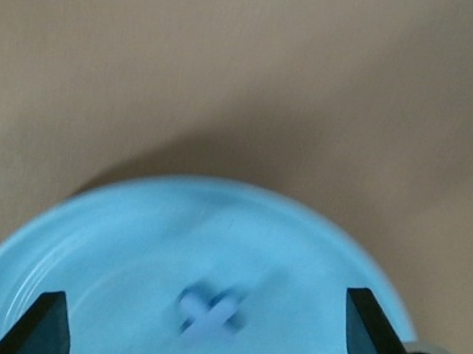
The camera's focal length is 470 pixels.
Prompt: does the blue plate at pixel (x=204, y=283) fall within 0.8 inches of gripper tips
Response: no

